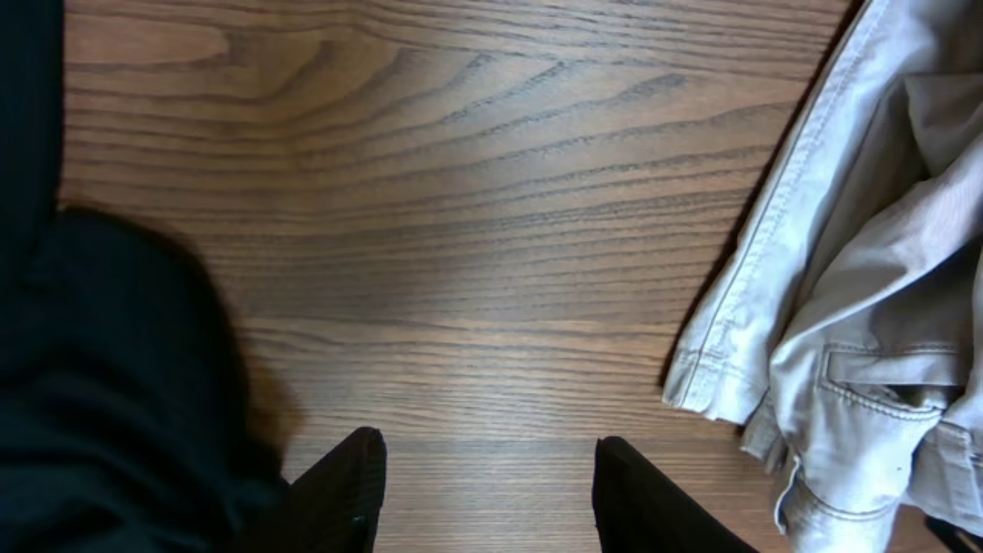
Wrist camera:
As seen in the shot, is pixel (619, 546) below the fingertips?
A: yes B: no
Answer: A: yes
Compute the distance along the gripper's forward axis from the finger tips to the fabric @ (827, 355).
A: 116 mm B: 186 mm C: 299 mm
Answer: A: 116 mm
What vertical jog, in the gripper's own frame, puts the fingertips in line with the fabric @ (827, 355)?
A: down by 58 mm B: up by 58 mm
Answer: A: down by 58 mm
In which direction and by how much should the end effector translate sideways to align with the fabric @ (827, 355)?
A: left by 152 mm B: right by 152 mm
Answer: B: right by 152 mm
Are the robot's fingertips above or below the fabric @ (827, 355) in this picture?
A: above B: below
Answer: B: below
